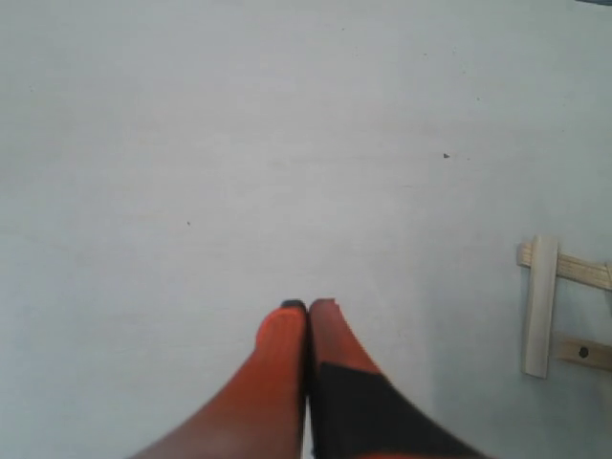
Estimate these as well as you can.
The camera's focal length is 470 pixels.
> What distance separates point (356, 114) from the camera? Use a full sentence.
Point (356, 114) is at a depth of 40.1 cm.
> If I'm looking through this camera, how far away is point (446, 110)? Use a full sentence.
The z-distance from the camera to point (446, 110) is 42.7 cm.
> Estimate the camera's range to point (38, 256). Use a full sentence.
Seen from the camera, point (38, 256) lies at a depth of 30.2 cm.
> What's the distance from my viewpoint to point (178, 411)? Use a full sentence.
The distance between the lens and point (178, 411) is 29.2 cm.
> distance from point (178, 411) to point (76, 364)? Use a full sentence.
The vector from point (178, 411) to point (76, 364) has a length of 6.7 cm.
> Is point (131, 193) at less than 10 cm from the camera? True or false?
false
